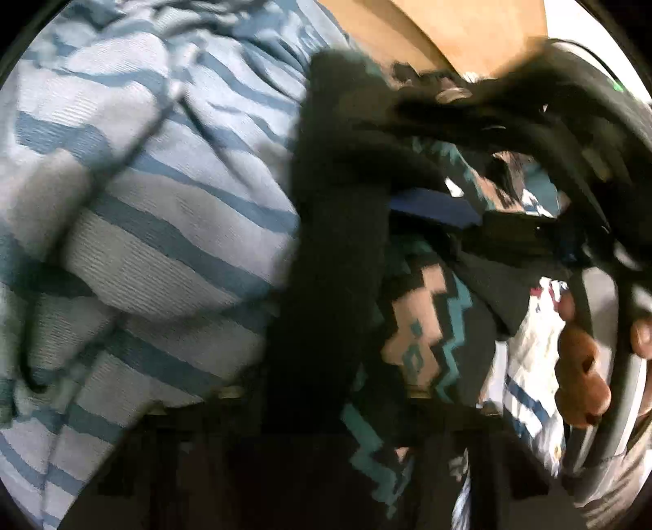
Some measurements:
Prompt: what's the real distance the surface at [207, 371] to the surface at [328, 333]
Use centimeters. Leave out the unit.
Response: 5.8

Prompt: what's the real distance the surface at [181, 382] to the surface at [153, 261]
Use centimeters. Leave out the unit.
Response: 4.7

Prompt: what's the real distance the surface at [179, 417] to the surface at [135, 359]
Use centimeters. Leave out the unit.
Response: 2.7

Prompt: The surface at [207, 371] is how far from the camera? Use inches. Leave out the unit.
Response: 3.5

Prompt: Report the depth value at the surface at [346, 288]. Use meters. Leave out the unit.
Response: 0.121

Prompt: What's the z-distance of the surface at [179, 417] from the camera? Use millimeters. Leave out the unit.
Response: 70

